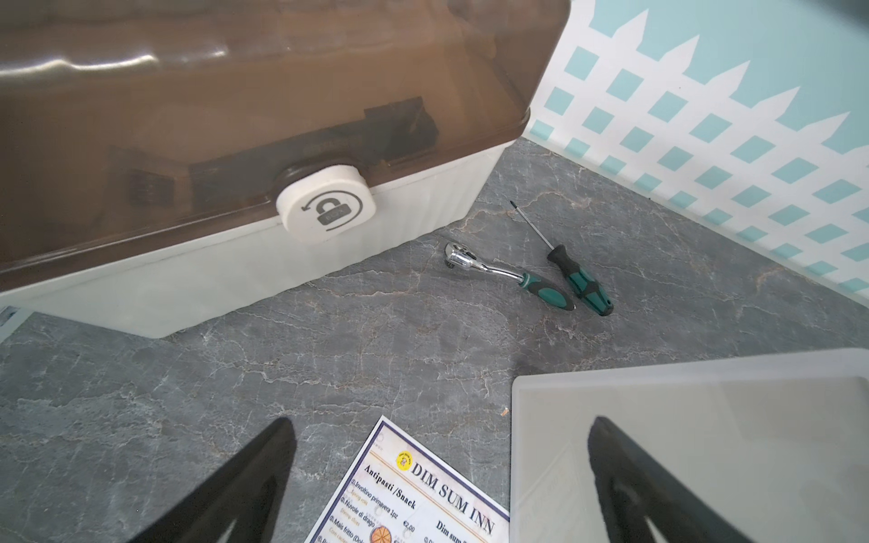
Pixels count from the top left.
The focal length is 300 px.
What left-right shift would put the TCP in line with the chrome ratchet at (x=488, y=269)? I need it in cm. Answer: Right by 5.3 cm
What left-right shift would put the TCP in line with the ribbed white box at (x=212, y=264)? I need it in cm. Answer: Left by 13.6 cm
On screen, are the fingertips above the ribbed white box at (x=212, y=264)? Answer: No
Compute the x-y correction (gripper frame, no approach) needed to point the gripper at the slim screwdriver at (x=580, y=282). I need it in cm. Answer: Right by 15.6 cm, then down by 8.0 cm
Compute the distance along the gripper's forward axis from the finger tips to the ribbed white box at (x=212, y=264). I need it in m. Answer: 0.100 m
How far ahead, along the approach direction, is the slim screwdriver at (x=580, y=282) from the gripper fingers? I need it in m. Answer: 0.227 m
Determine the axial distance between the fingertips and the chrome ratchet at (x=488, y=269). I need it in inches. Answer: 8.7 in
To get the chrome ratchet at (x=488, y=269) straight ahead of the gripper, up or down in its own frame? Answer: Down
